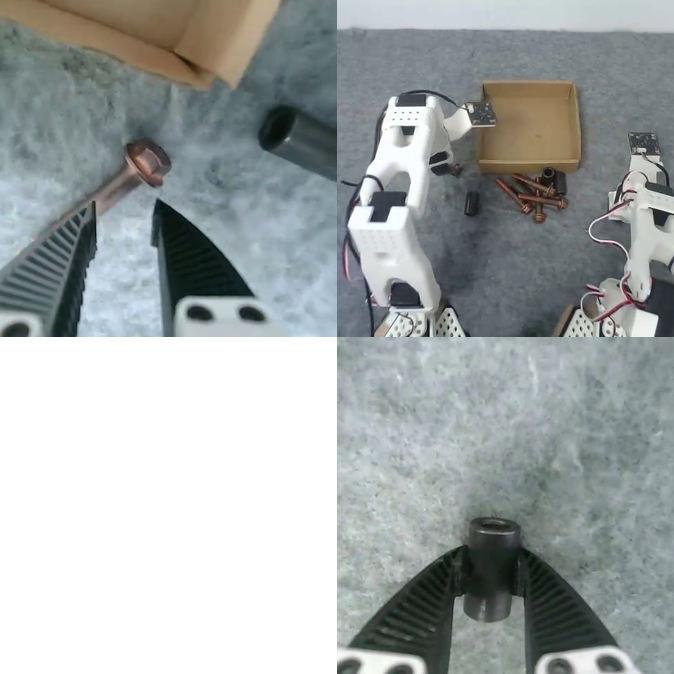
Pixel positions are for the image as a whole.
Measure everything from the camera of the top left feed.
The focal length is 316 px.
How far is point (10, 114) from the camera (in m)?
0.124
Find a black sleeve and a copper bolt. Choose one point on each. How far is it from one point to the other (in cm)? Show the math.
Black sleeve: at (308, 144), depth ≈ 11.9 cm
Copper bolt: at (137, 172), depth ≈ 12.5 cm
Difference in the image plane ≈ 6.5 cm
Depth difference = 12.5 - 11.9 = 0.6 cm
Total distance = √(difference in the image plane² + depth difference²) = √(6.5² + 0.6²) = 6.5 cm
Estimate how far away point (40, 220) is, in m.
0.145
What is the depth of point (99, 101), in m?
0.123
